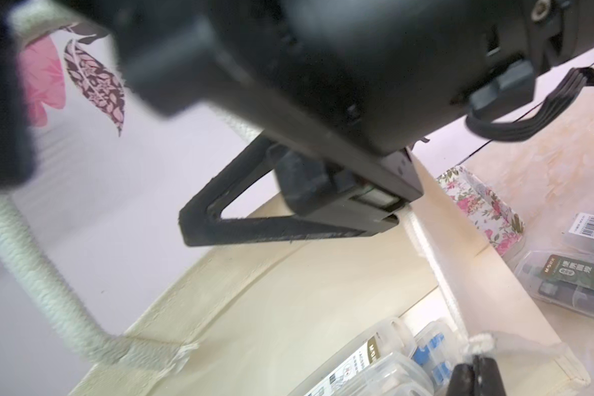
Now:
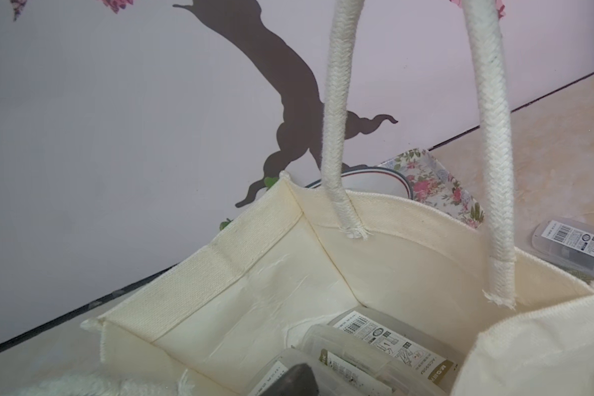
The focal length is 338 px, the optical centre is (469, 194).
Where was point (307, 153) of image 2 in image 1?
hidden
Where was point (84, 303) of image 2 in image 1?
hidden
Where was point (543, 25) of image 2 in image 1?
hidden
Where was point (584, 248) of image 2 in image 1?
out of view
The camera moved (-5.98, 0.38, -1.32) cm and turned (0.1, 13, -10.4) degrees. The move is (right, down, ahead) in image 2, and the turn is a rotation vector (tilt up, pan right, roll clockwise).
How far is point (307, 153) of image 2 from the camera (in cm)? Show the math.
Same point in image 1: hidden, so can't triangulate
Depth by eye ~ 50.3 cm
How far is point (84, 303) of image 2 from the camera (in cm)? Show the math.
Same point in image 1: hidden, so can't triangulate
Depth by eye ~ 42.8 cm
